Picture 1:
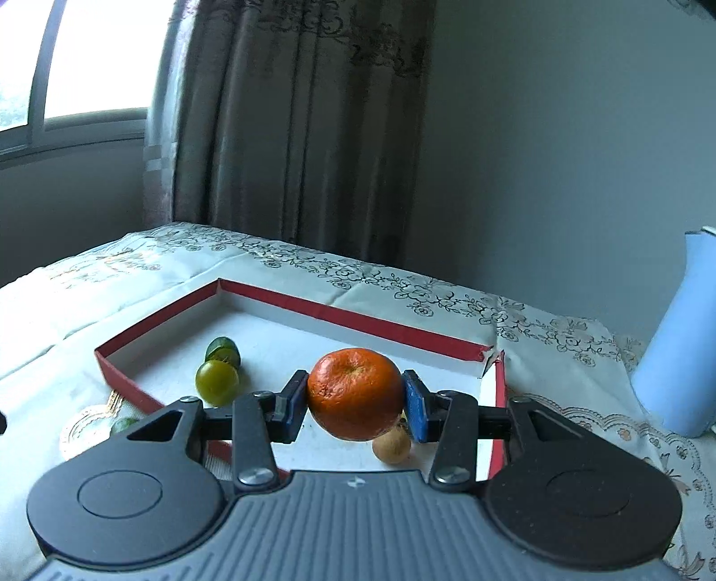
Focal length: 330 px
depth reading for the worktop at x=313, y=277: 48.3 cm.
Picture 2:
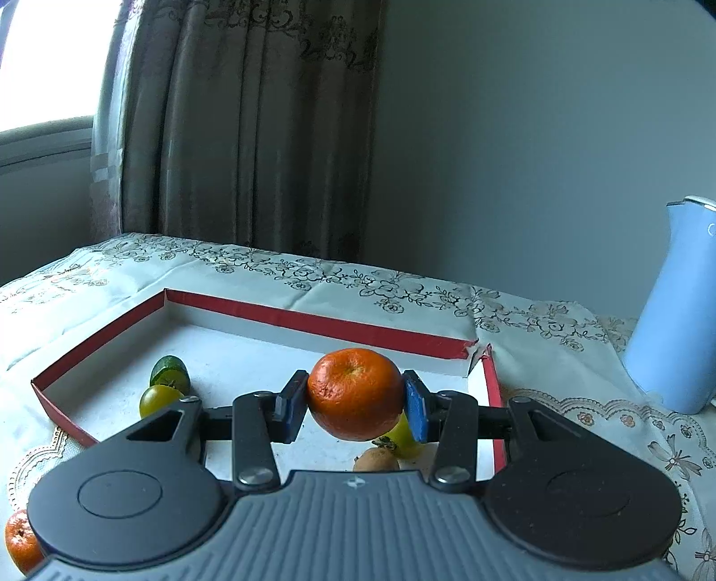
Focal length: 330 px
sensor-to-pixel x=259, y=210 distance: 87.7 cm.
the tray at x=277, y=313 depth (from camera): 29.9 cm.
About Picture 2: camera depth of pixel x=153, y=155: 60.1 cm.
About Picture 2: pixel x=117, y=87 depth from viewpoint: 49.7 cm.
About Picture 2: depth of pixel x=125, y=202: 59.3 cm.
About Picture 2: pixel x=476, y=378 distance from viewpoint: 25.7 cm.
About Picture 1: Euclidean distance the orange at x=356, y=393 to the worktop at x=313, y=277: 38.2 cm.
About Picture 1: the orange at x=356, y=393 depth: 11.1 cm.
